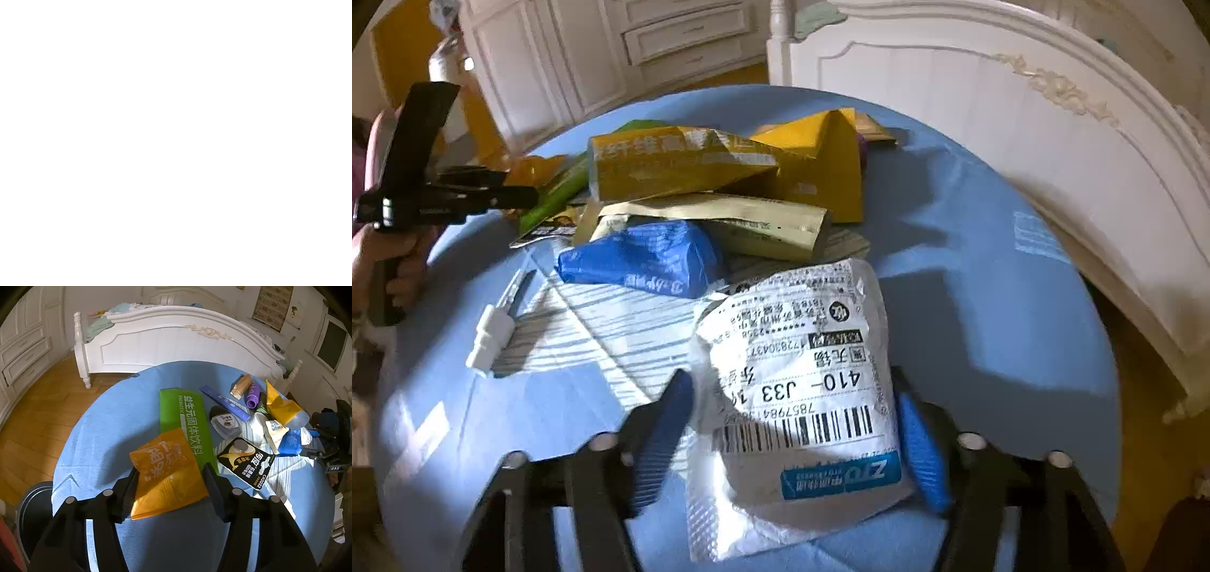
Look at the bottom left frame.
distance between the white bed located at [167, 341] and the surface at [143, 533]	38.8 inches
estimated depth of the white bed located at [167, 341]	30.6 inches
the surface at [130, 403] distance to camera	6.7 inches
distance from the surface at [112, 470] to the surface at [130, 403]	3.6 inches
